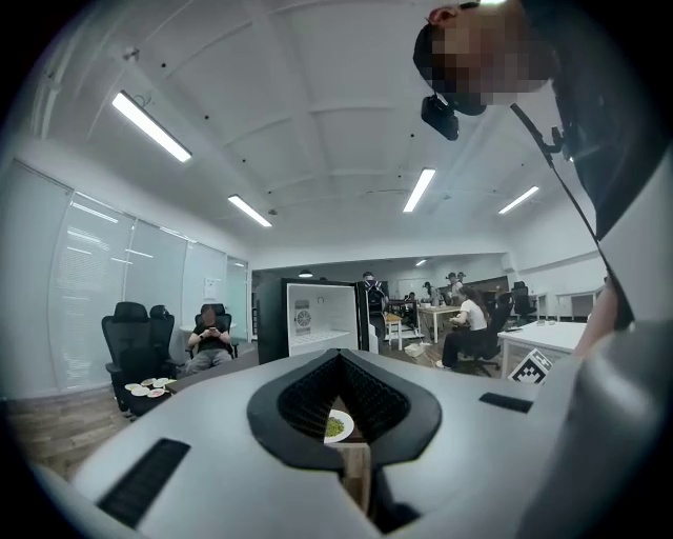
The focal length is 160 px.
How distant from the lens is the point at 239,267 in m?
4.058

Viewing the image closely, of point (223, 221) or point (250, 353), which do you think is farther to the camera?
point (223, 221)

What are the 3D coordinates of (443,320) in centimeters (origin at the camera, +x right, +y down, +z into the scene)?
(279.2, 124.7, 363.4)

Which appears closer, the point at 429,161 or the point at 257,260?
the point at 429,161

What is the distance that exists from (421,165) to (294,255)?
372.8 cm

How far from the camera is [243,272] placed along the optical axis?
4226 mm

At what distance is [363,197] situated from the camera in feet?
12.590

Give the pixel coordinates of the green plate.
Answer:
[337,426]

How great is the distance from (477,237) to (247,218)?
6.647 metres

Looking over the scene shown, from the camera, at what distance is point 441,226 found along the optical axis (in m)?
3.913

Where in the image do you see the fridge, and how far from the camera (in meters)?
(311, 316), 0.867 meters

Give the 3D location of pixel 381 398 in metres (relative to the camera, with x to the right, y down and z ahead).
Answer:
(0.023, 0.064, 0.067)

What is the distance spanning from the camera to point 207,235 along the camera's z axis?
294.6 centimetres

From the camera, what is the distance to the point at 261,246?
4507 mm

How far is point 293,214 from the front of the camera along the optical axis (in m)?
4.391

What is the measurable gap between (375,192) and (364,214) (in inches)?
58.01

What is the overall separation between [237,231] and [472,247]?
261.73 inches

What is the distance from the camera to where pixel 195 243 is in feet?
8.580

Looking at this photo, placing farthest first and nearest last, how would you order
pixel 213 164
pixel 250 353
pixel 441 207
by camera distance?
pixel 441 207, pixel 213 164, pixel 250 353
